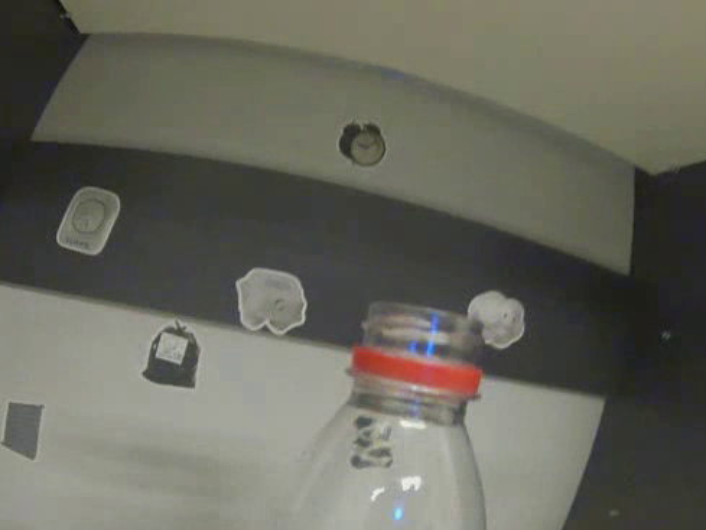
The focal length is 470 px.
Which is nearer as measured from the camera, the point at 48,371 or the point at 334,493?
the point at 334,493

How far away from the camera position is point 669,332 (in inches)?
12.05

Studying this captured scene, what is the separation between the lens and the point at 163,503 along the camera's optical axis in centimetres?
27.1

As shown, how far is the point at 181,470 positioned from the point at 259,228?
7.87 inches

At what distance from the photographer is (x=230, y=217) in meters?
0.306

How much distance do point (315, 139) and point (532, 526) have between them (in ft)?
1.338

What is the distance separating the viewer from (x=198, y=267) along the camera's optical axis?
29.7 cm

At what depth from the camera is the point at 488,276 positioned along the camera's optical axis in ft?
1.109

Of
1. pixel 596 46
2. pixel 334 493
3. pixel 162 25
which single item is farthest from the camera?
pixel 162 25

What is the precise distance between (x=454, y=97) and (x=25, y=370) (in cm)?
40.4

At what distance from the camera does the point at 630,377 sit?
1.095 ft

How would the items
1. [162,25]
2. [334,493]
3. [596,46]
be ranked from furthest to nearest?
[162,25] > [596,46] > [334,493]

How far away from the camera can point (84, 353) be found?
274mm

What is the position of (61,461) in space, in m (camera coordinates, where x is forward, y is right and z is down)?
(0.259, -0.215, 0.152)

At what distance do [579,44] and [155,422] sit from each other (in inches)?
16.00

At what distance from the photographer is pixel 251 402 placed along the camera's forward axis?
0.293 m

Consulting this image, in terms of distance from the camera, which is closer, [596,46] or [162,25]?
[596,46]

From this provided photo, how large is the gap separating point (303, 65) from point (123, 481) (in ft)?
1.240

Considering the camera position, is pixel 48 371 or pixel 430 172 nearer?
pixel 48 371

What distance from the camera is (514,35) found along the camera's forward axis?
0.850 feet

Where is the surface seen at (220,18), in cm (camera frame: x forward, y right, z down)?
(29.7, -9.4, -22.1)

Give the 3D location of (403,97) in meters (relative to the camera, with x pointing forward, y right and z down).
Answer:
(0.343, 0.040, -0.152)

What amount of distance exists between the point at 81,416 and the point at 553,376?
0.365 m
